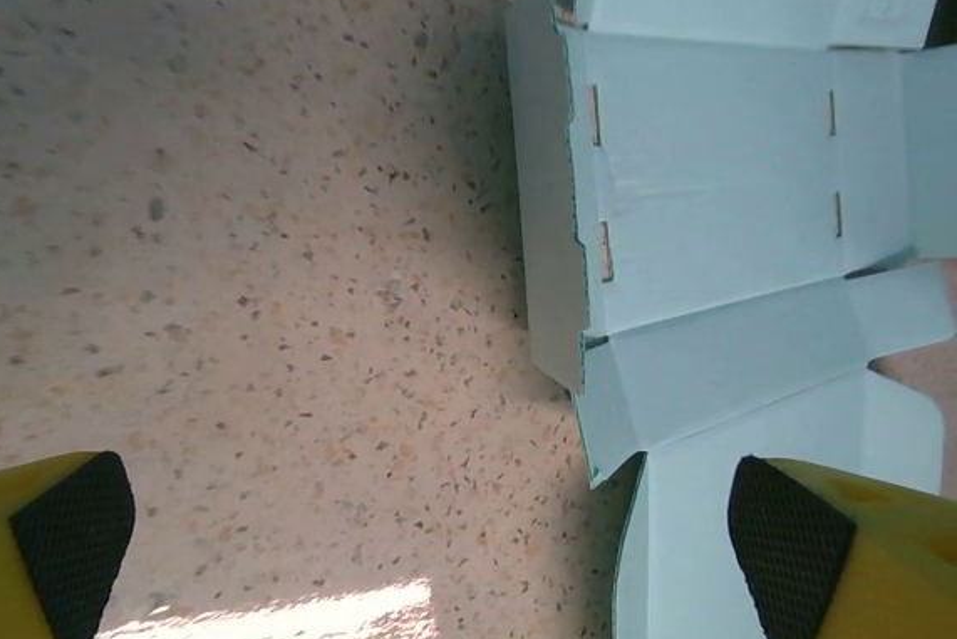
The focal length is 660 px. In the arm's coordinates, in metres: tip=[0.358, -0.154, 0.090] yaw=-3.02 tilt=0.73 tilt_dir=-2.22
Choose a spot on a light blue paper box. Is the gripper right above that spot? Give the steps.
Light blue paper box: pixel (724, 165)
Where the gripper would land: (260, 396)
Gap right in the picture ≈ 0.179 m
Gap up in the picture ≈ 0.072 m
Picture right, in the arm's axes = (cos(yaw), sin(yaw)) = (cos(-3.02), sin(-3.02)) = (-0.993, -0.121)
Picture up, in the arm's axes = (-sin(yaw), cos(yaw)) = (0.121, -0.993)
Move = gap right * picture right + gap up * picture up = 0.179 * (-0.993, -0.121) + 0.072 * (0.121, -0.993) = (-0.169, -0.093) m
New position = tip + move = (0.358, -0.154) + (-0.169, -0.093) = (0.189, -0.247) m
Length of the move = sqrt((-0.169)^2 + (-0.093)^2) = 0.193 m
Lined up (within 0.02 m)? 0.193 >= 0.02, so no
